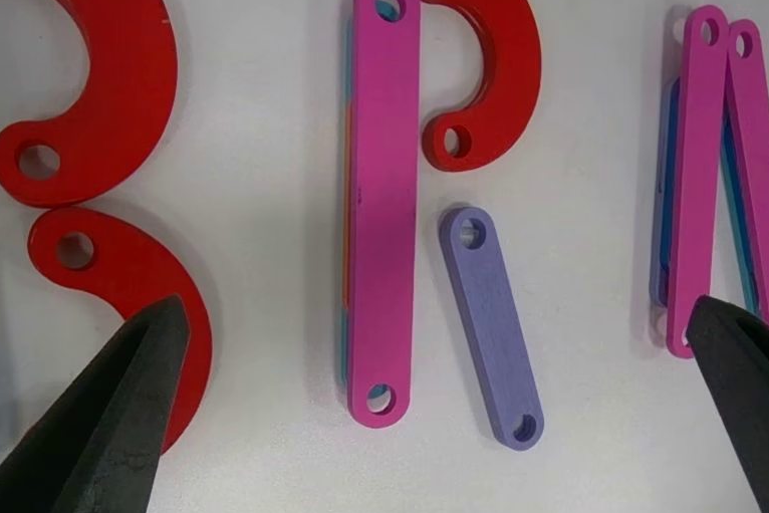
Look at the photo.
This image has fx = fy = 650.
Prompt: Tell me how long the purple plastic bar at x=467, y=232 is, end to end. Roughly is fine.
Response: 9 centimetres

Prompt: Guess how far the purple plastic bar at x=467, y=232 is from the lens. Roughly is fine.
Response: 21 centimetres

